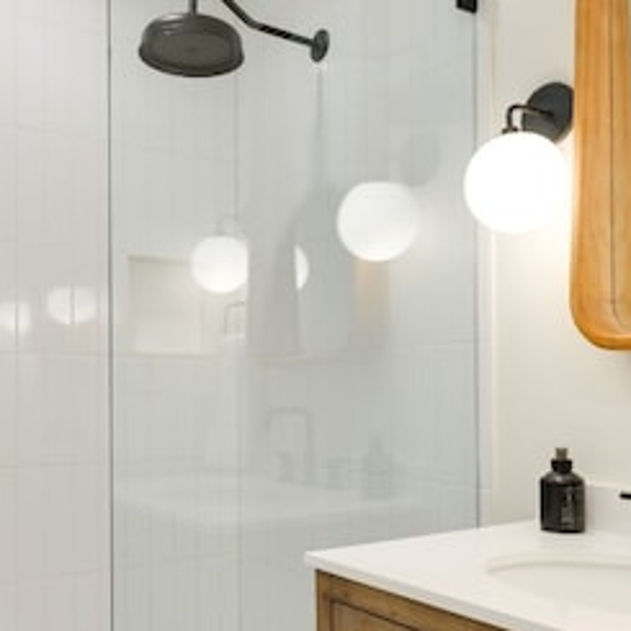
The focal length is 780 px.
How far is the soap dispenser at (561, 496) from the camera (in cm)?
146.0
